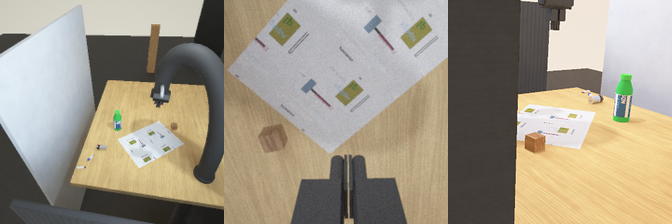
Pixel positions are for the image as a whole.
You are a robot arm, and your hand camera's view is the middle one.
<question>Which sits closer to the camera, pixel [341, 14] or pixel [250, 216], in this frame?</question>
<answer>Pixel [341, 14] is closer.</answer>
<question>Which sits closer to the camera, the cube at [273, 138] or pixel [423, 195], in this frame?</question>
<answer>The cube at [273, 138] is closer.</answer>
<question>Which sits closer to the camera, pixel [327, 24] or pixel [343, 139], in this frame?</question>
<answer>Pixel [327, 24] is closer.</answer>
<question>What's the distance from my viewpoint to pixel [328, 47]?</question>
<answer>Maybe 13.2 inches.</answer>
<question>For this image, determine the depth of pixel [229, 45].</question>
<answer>I'd say 13.3 inches.</answer>
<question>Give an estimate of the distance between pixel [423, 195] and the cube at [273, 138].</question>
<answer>12.3 inches</answer>
